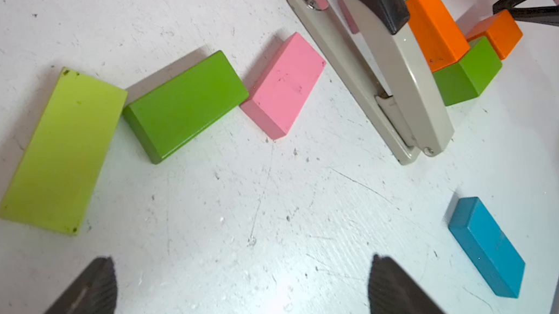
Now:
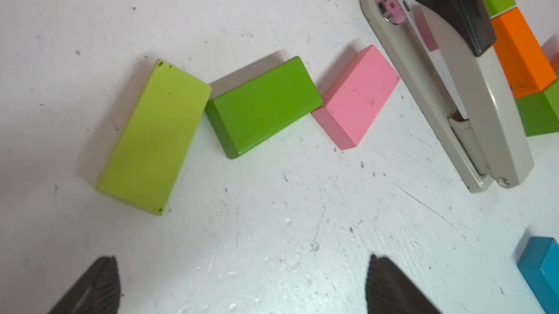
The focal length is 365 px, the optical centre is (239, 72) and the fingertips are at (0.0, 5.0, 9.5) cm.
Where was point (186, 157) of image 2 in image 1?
[102, 169]
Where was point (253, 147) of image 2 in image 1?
[177, 149]
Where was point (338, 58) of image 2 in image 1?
[264, 49]
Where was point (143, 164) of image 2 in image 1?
[53, 183]
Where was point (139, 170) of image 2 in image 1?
[48, 190]
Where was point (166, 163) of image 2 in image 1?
[79, 179]
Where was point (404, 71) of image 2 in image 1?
[331, 55]
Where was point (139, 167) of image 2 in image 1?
[48, 187]
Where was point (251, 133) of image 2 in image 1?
[175, 135]
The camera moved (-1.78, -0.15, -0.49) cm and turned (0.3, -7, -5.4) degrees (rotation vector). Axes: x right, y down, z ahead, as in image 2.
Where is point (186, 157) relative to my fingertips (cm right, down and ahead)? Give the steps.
Match in image 1: (102, 169)
Lens distortion: small
With the camera's turn undone = (102, 169) rotated by (-0.3, 7, 5.4) degrees = (143, 157)
Parallax in x = 143 - 186 = -43 px
Pixels from centre = 143 - 239 = -96 px
Depth = (focal length × move right - pixels from centre × move ahead) / parallax = (365 × (-1.78) - (-96) × (-0.49)) / (-43) = (-649.7 - 47.04) / (-43) = -696.74 / (-43) = 16.2 cm
Right of the camera ≈ -2.4 cm
Down from the camera ≈ 3.5 cm
From the fingertips = (right, down, depth) - fingertips = (-2.4, 3.5, 16.2) - (0.0, 5.0, 9.5) = (-2.4, -1.5, 6.7) cm
Would the fingertips close on that exact spot? no
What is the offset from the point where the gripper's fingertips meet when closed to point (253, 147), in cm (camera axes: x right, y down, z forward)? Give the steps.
Match in image 1: (177, 149)
Lens distortion: small
With the camera's turn undone = (177, 149) rotated by (-0.3, 7, 5.4) degrees = (215, 146)
Parallax in x = 215 - 253 = -38 px
Pixels from centre = 215 - 239 = -24 px
Depth = (focal length × move right - pixels from centre × move ahead) / parallax = (365 × (-1.78) - (-24) × (-0.49)) / (-38) = (-649.7 - 11.76) / (-38) = -661.46 / (-38) = 17.4 cm
Right of the camera ≈ 0.7 cm
Down from the camera ≈ 3.3 cm
From the fingertips = (right, down, depth) - fingertips = (0.7, 3.3, 17.4) - (0.0, 5.0, 9.5) = (0.7, -1.7, 7.9) cm
Would the fingertips close on that exact spot? no
